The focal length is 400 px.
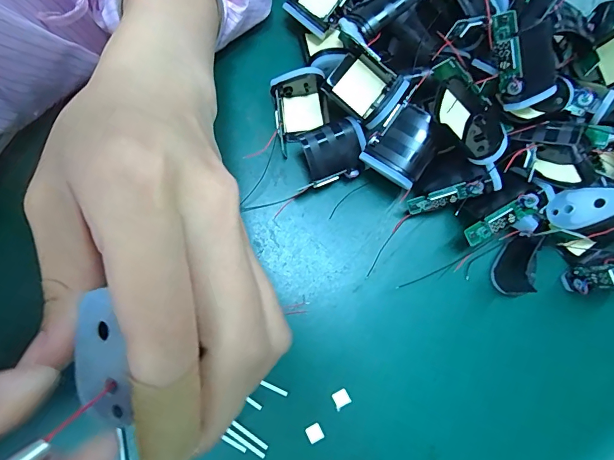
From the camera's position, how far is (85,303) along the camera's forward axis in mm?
106

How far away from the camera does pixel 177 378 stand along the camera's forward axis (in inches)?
3.67

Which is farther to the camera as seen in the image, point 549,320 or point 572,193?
point 549,320

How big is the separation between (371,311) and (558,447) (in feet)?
0.409

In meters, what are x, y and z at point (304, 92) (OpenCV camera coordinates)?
(-0.002, -0.093, 0.270)

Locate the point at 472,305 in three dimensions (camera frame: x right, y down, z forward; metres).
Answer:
(0.101, 0.046, 0.256)

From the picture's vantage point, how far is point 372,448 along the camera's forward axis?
0.237 m

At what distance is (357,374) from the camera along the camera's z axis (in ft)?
0.800

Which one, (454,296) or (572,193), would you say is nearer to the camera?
(572,193)

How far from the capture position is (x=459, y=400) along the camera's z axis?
244 millimetres

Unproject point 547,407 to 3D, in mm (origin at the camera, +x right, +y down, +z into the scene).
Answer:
(138, 102, 245)

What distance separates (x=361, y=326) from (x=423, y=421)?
0.062 m

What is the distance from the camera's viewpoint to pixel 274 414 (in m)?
0.236

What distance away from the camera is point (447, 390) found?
0.245 metres

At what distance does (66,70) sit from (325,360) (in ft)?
0.787

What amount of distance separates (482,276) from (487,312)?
2.2cm

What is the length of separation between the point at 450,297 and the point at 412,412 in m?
0.071

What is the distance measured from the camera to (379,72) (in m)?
0.245

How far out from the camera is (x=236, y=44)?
275 mm

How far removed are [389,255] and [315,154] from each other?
7.9 centimetres
